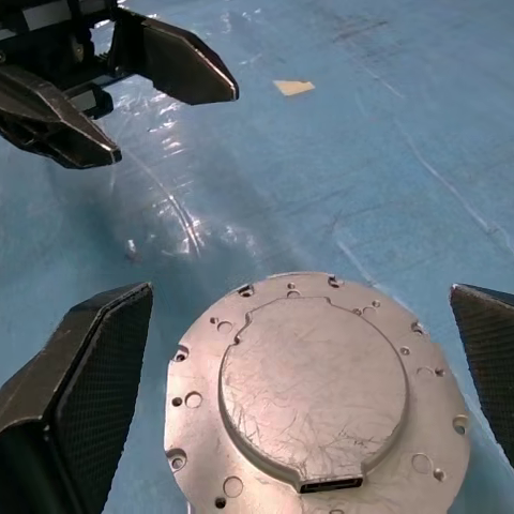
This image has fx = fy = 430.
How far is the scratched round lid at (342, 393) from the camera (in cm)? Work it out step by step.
Physical span ≈ 8.1 cm
Edge pixels: (167, 393), (459, 393)
Span in pixels = 459 - 167 = 292 px
Distance = focal length · physical span / span in pixels = 430 · 8.1 / 292 = 11.9 cm
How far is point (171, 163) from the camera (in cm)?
29.5
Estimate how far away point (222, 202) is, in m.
0.262
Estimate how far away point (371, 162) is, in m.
0.265
